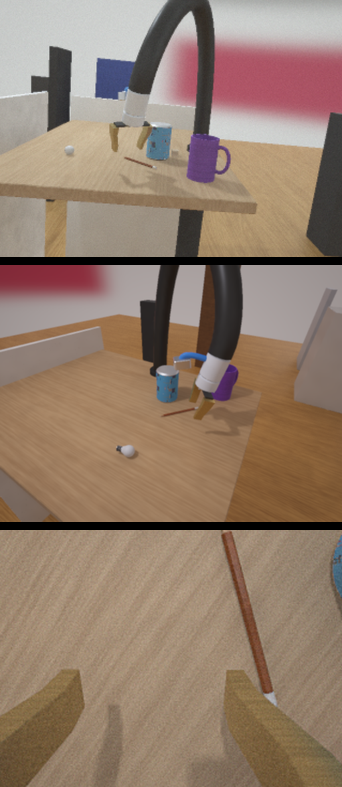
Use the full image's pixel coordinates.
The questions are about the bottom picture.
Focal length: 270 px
How far is the pencil at (246, 611) from where the picture was taken, in inches? Leave out the unit.
Answer: 6.7
Find the depth of pixel (330, 745). Use inches. Leave out the unit.
Answer: 7.7
Give the 3D distance separating the pencil at (246, 611) and pixel (35, 580). Use inches. Leave out the unit.
Answer: 5.5
So is pixel (176, 629) further from the camera than 20 inches, would you say? (Y/N)
Answer: N.
Find the real distance, not the image one, between pixel (330, 745) and pixel (149, 679). Use inches. Leave out the unit.
Answer: 5.4
